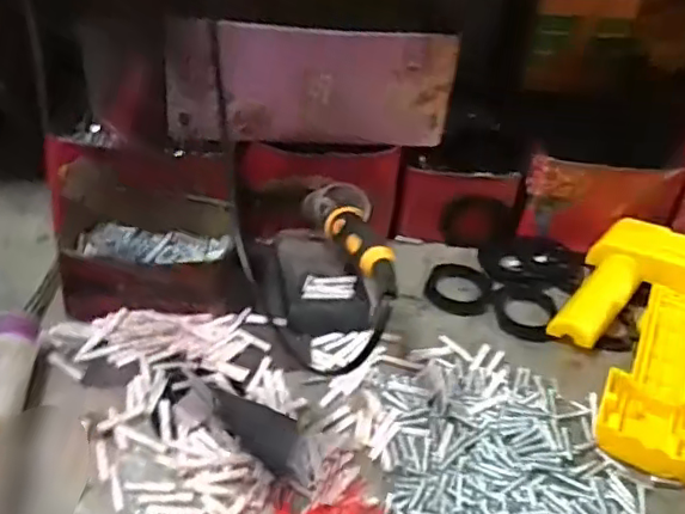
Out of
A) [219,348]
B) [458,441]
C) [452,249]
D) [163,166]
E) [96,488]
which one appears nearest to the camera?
[96,488]

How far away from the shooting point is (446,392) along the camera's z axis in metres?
0.435

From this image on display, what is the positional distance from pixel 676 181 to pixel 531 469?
29.7 centimetres

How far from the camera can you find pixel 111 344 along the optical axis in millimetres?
436

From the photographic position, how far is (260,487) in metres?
0.363

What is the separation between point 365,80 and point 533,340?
0.222 meters

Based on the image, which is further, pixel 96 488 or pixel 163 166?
pixel 163 166

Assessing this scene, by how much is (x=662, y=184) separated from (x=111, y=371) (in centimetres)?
44.9

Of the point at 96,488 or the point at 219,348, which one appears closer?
the point at 96,488

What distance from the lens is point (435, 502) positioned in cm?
36.8

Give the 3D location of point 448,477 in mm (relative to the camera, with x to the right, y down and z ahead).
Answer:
(60, 124, 382)

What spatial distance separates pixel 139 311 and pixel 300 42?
0.211 meters

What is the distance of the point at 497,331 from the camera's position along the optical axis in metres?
0.495

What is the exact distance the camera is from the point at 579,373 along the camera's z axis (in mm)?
466

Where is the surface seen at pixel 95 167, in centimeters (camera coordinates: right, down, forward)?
(-17.4, -6.3, 47.7)

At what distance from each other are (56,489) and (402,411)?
0.652 ft

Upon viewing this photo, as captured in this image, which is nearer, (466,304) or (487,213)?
(466,304)

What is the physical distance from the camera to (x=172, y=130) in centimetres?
50.2

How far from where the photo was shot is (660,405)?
42.8cm

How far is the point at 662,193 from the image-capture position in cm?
56.1

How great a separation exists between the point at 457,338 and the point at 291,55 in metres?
0.229

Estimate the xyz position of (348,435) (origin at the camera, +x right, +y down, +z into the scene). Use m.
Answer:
(0.004, 0.106, 0.401)

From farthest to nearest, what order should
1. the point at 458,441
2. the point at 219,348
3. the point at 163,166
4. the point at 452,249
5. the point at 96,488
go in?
the point at 452,249, the point at 163,166, the point at 219,348, the point at 458,441, the point at 96,488
